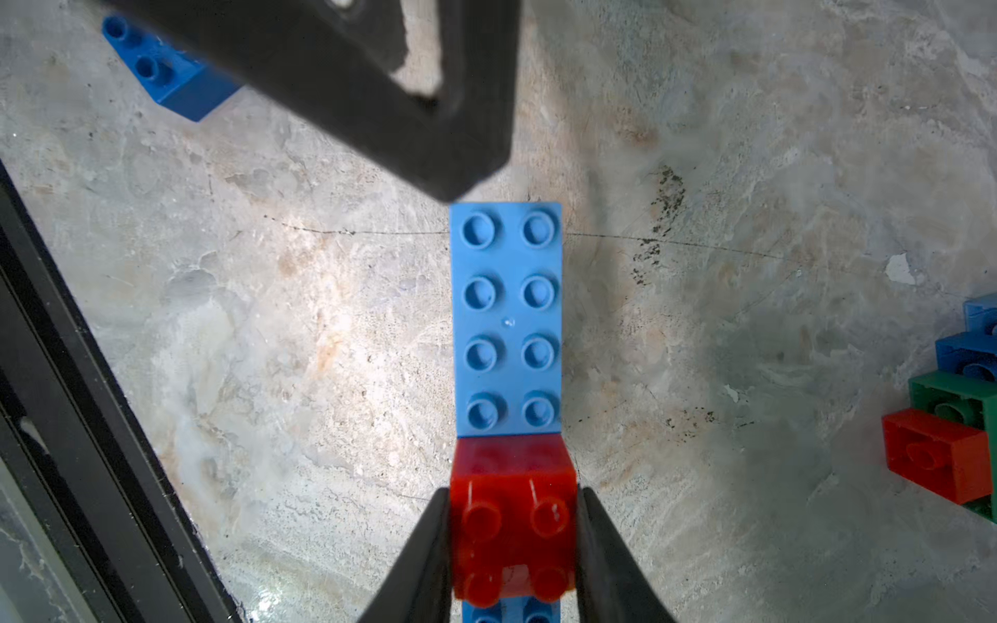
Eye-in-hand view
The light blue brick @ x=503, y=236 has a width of 1.2 in.
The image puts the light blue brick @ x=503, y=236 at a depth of 3.8 in.
